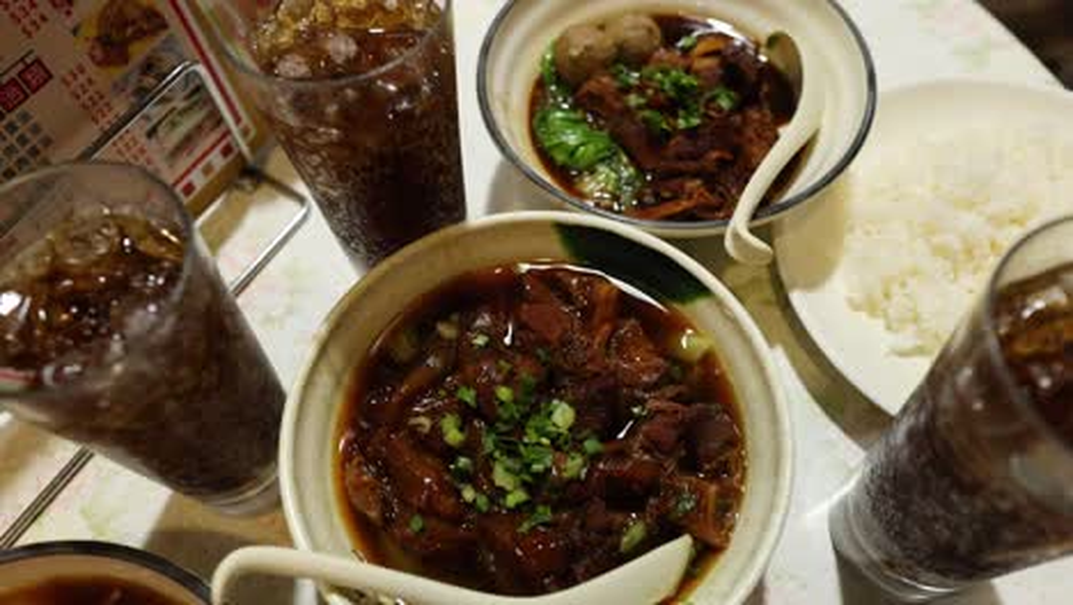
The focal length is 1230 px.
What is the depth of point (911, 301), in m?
0.556
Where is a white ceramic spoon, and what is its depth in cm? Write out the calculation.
Location: (782, 147)
Opposite edges: (741, 262), (808, 46)
Size in the image = √((808 - 741)² + (262 - 46)²) = 226 px
True size ≈ 10.5 cm
Distance from the camera = focal length × true size / size in the image = 1230 × 10.5 / 226 = 57.1 cm
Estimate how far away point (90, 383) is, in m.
0.411
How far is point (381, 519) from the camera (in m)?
0.470
